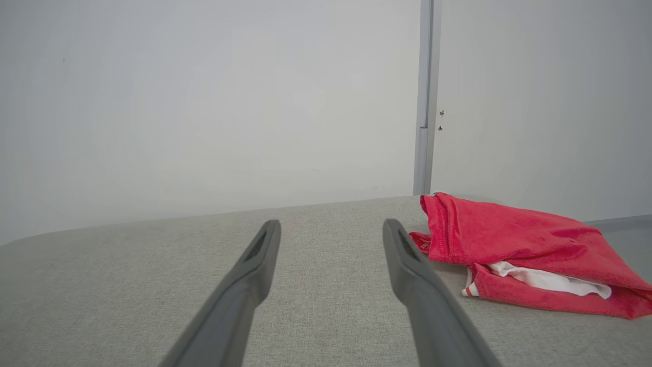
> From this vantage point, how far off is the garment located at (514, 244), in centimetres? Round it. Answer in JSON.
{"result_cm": 27}
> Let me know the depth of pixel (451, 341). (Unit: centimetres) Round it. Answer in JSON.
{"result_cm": 6}
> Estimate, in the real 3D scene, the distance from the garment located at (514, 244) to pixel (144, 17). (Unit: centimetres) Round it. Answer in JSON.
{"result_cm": 74}
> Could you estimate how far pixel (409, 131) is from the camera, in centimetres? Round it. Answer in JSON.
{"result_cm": 62}
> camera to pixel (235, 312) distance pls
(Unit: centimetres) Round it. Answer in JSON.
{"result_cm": 7}
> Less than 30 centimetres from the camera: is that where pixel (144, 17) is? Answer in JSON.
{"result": false}
